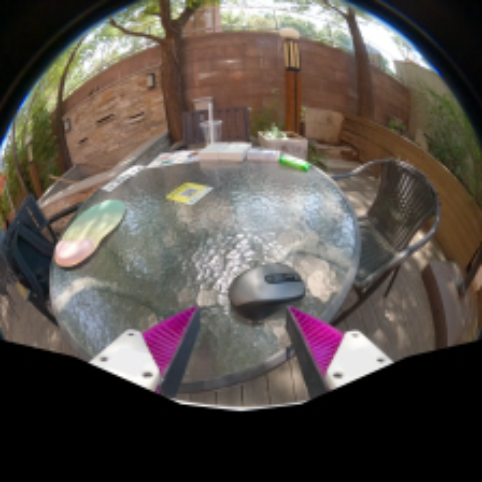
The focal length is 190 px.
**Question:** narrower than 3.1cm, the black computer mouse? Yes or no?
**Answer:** No.

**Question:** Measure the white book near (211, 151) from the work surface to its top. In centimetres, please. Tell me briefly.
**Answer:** As it sits, the white book near (211, 151) is 2.8cm tall.

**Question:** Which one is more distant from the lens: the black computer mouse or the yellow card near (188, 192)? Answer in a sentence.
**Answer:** Of the black computer mouse and the yellow card near (188, 192), the more distant from the viewpoint is the yellow card.

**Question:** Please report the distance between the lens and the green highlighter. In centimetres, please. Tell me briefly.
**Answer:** The depth of the green highlighter is 51.8cm.

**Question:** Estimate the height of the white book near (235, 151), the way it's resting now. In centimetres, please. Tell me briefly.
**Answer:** As it sits, the white book near (235, 151) is 2.7cm tall.

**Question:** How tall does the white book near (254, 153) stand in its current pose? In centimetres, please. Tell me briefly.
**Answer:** The white book near (254, 153) stands 1.9cm high.

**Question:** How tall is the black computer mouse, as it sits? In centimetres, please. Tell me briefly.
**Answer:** The black computer mouse rises 2.8cm from the work surface.

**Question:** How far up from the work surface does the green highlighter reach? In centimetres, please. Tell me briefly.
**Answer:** The green highlighter stands 1.9cm high.

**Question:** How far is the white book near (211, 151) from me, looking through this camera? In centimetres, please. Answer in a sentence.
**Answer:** In this image, the depth of the white book near (211, 151) is roughly 56.9cm.

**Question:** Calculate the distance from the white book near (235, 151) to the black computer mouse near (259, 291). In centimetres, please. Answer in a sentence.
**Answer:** The white book near (235, 151) and the black computer mouse near (259, 291) sit about 49.0cm from each other.

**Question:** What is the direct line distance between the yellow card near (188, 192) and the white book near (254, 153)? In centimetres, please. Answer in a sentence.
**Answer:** The estimated distance from the white book near (254, 153) to the yellow card near (188, 192) is 26.9cm.

